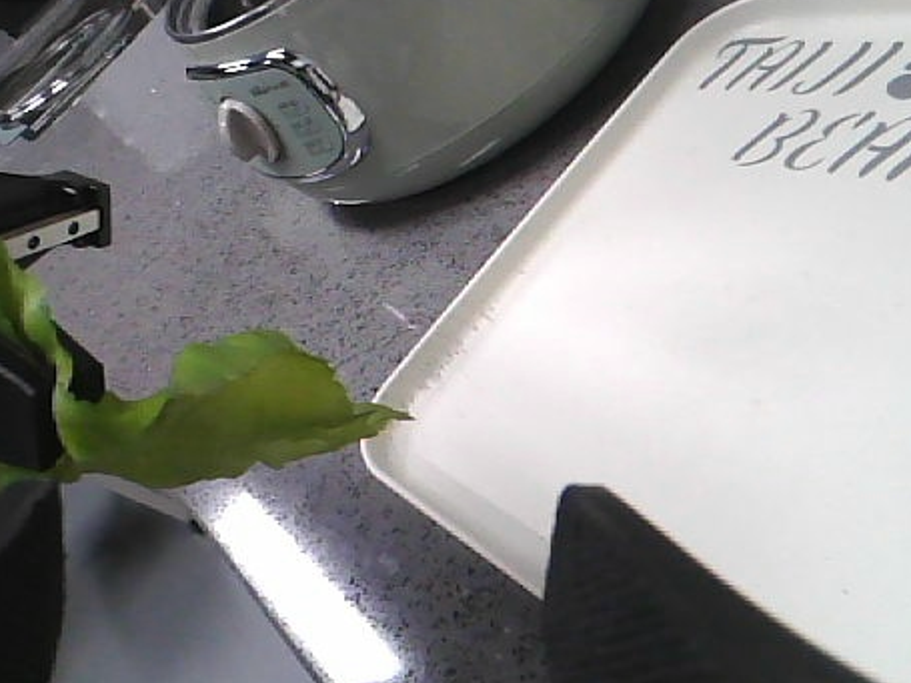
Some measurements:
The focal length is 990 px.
in-plane offset from the gripper axis to the pot located at (385, 17):
3 cm to the right, 4 cm up.
L/R of the tray located at (705, 333) w.r.t. gripper:
Right.
the pot located at (385, 17) approach-axis distance ahead of gripper:
34 cm.
